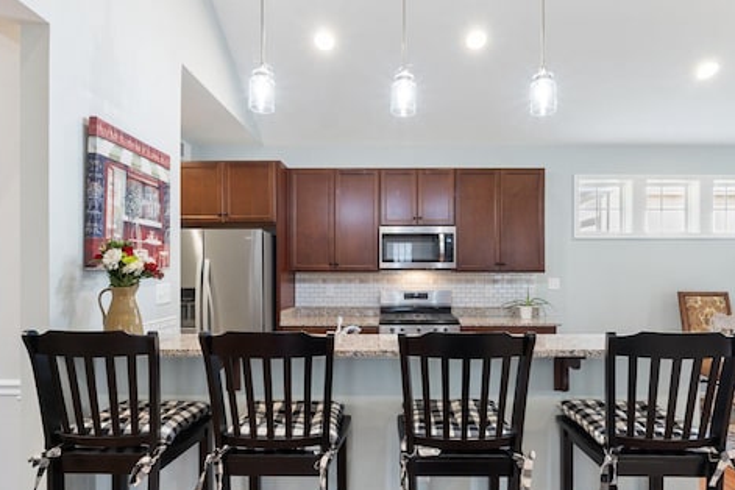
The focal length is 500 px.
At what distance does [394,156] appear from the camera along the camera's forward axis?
5235 millimetres

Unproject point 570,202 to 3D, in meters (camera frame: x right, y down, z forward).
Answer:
(2.11, -0.44, 5.10)

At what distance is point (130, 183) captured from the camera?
253 cm

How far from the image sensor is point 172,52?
314 centimetres

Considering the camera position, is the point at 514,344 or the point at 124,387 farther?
the point at 124,387

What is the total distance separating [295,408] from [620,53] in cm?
386

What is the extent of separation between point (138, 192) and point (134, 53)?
713 mm

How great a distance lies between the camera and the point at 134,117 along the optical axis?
8.80ft

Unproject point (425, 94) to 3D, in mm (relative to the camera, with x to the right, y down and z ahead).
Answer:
(533, -1353, 4583)

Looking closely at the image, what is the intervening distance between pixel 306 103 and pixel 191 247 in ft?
5.55

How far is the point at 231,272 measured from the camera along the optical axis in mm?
4113

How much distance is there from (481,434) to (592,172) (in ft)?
13.9

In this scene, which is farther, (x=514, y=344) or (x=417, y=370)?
(x=417, y=370)

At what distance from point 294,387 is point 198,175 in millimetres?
2932

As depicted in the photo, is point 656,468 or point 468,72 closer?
point 656,468

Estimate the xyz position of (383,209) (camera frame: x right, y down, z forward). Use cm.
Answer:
(16, -33, 480)

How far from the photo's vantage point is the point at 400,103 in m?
2.38

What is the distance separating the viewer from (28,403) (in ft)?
6.78

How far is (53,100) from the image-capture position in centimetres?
210

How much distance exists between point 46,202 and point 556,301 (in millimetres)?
4443

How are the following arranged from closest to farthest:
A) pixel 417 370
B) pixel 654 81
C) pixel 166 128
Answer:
pixel 417 370
pixel 166 128
pixel 654 81

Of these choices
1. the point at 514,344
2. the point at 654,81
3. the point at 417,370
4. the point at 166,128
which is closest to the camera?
the point at 514,344

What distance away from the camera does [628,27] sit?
385 cm
